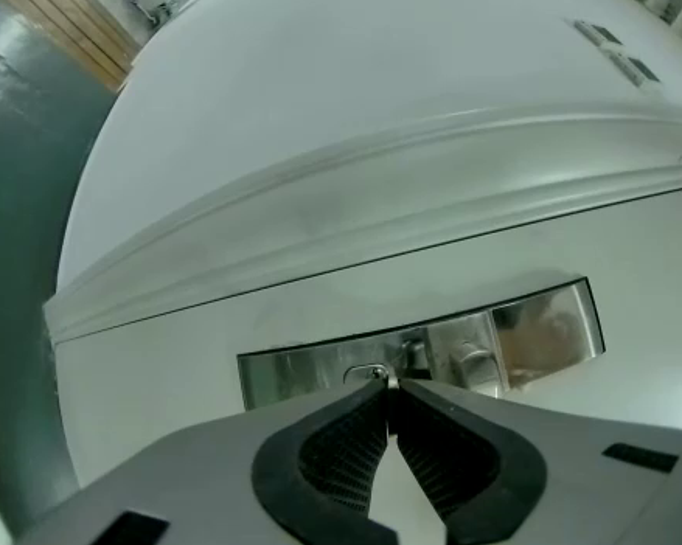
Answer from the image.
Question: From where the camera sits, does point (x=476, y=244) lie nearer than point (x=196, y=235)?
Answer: Yes.

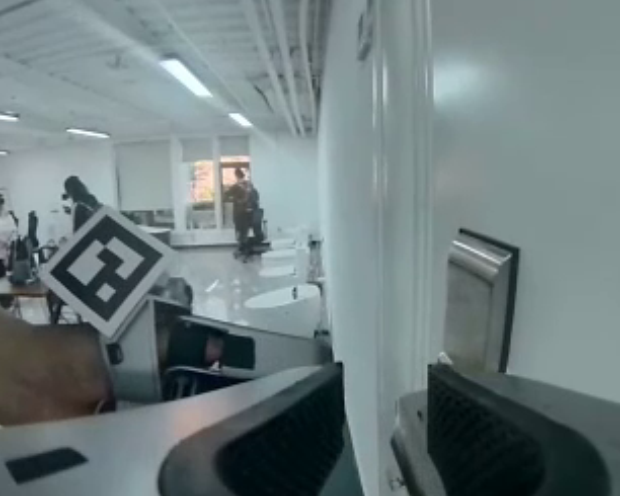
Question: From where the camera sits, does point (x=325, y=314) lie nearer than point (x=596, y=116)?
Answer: No.

